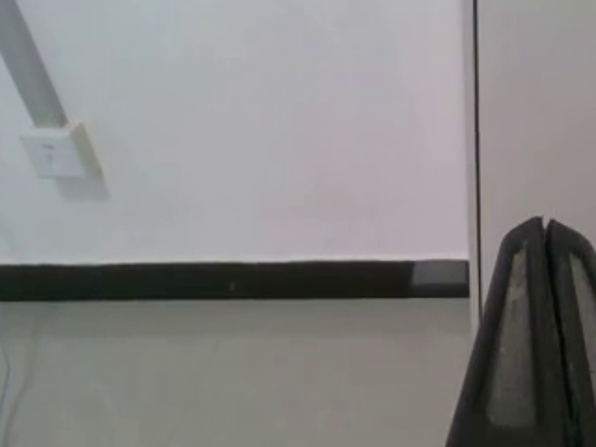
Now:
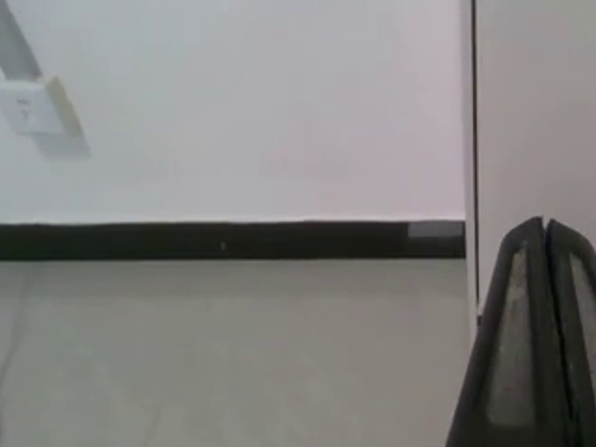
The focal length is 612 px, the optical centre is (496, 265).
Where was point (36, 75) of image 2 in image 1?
[62, 122]
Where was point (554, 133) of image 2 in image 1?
[552, 170]
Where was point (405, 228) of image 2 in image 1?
[410, 267]
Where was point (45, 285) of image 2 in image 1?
[59, 324]
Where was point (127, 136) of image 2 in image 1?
[145, 180]
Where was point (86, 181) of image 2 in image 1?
[103, 223]
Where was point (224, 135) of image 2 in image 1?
[237, 178]
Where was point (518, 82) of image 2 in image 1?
[518, 123]
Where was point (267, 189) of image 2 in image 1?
[277, 229]
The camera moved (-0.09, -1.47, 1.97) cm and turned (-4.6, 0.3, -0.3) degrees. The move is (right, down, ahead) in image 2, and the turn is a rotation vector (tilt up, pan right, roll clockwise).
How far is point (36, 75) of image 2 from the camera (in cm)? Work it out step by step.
In image 1: (62, 122)
Lens distortion: too large to triangulate
Depth ≈ 65.0 cm
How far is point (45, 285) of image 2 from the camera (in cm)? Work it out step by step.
In image 1: (59, 324)
Lens distortion: too large to triangulate
Depth ≈ 77.1 cm
